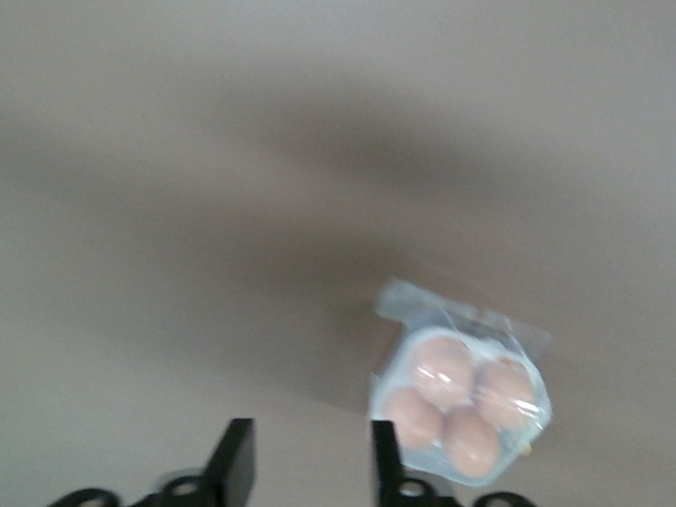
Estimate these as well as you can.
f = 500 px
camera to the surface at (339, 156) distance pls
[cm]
31.5
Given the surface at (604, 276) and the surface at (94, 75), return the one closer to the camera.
surface at (94, 75)
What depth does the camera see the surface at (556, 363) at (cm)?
38.1
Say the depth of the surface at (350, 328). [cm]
37.0
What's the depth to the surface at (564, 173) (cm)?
31.9
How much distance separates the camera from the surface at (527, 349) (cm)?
37.6
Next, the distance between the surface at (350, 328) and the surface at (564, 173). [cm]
18.1
